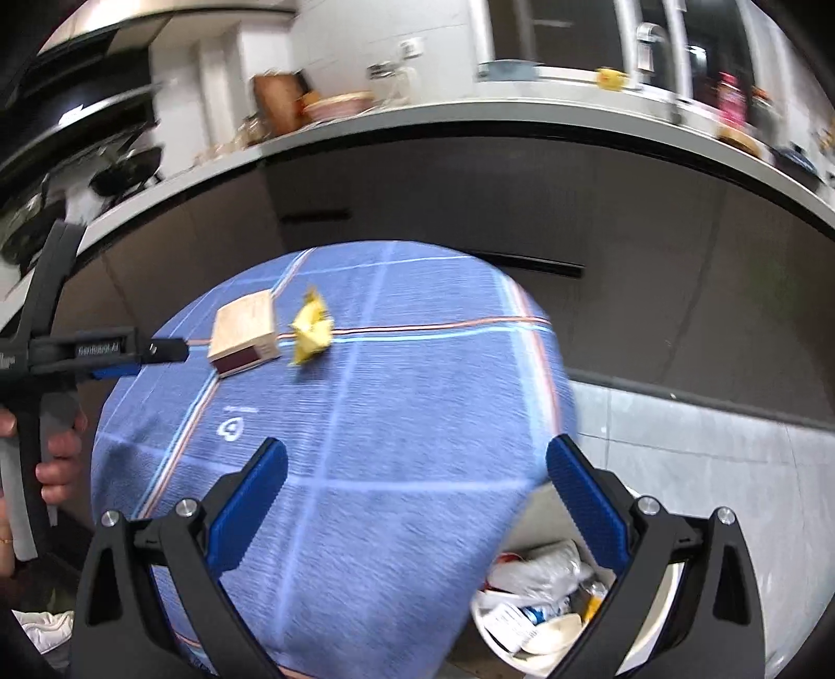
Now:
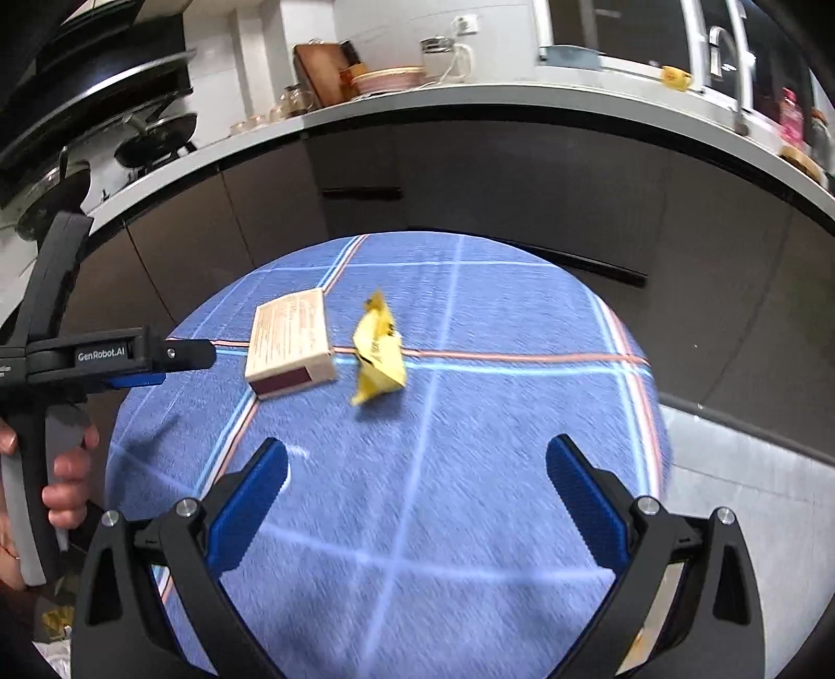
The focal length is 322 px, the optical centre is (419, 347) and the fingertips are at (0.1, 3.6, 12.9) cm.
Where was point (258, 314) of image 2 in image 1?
[219, 313]
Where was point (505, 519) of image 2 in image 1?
[406, 443]
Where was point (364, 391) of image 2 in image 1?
[300, 362]
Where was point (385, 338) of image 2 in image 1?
[319, 322]
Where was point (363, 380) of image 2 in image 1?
[299, 352]
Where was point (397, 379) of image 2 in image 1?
[325, 346]
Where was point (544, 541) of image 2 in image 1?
[437, 458]
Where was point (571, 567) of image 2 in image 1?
[463, 478]
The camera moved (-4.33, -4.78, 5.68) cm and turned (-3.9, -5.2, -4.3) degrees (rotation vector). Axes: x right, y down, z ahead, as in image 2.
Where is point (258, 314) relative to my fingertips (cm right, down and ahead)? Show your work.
In image 1: (219, 313)
Lens distortion: too large to triangulate
Depth by eye ≈ 29.3 cm
Right of the camera ≈ -16.2 cm
Down from the camera ≈ -3.3 cm
From the fingertips = (right, down, depth) - fingertips = (-16.2, -3.3, 29.3) - (0.1, 3.6, 12.9) = (-16.3, -6.9, 16.4) cm
Between the fingers? no
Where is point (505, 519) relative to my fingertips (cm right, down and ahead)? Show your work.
In image 1: (406, 443)
Lens distortion: too large to triangulate
Depth by eye ≈ 16.1 cm
Right of the camera ≈ 4.9 cm
Down from the camera ≈ 9.9 cm
From the fingertips = (right, down, depth) - fingertips = (4.9, 9.9, 16.1) - (0.1, 3.6, 12.9) = (4.8, 6.3, 3.2) cm
Between the fingers? no
